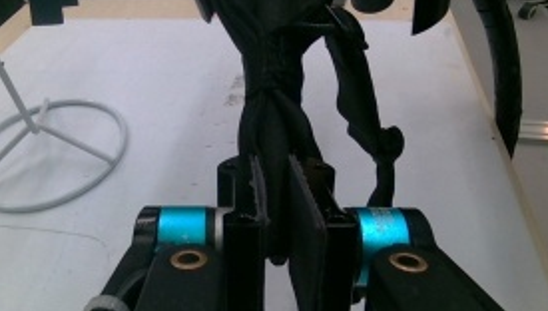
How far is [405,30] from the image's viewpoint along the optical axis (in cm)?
49.4

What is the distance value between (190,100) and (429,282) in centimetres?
35.6

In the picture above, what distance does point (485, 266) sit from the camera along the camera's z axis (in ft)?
0.893

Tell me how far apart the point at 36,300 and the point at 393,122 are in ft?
0.983

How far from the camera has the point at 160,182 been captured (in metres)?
0.323

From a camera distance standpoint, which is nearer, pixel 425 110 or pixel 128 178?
pixel 128 178

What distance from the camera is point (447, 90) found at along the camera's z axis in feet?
1.338

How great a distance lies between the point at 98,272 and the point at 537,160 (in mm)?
1226

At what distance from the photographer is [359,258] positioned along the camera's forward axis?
7.3 cm

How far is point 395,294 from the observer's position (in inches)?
2.44

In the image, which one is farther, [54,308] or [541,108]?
[541,108]

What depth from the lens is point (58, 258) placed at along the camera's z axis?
272 millimetres

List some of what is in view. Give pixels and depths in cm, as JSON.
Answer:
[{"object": "knot", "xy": [272, 132], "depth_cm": 9.2}]

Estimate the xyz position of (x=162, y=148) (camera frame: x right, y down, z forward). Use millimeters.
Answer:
(-93, -6, 350)

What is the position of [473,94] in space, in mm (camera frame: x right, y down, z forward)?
(175, -54, 403)

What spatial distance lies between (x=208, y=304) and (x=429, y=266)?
1.32 inches

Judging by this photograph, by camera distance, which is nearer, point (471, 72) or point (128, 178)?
point (128, 178)

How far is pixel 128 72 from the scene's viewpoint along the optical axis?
436 millimetres
